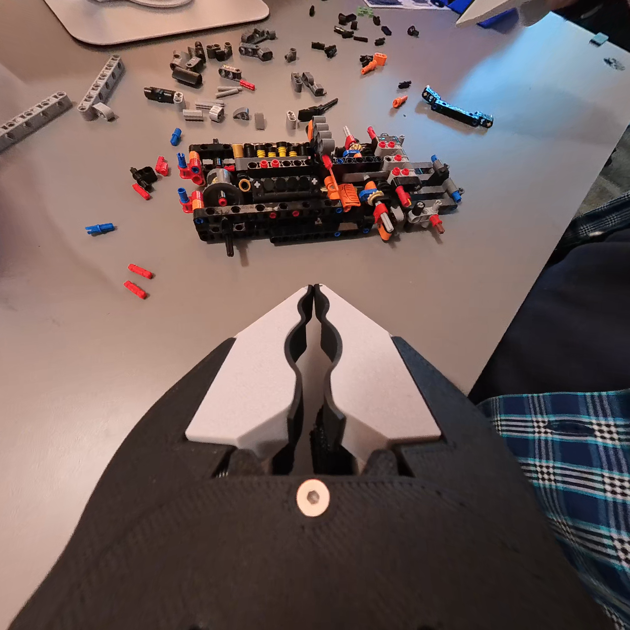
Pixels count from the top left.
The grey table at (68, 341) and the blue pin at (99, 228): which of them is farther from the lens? blue pin
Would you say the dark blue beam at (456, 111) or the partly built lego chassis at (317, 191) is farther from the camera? dark blue beam
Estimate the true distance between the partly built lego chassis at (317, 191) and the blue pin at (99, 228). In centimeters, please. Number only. 15.2
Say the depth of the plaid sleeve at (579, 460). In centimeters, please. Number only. 12.8
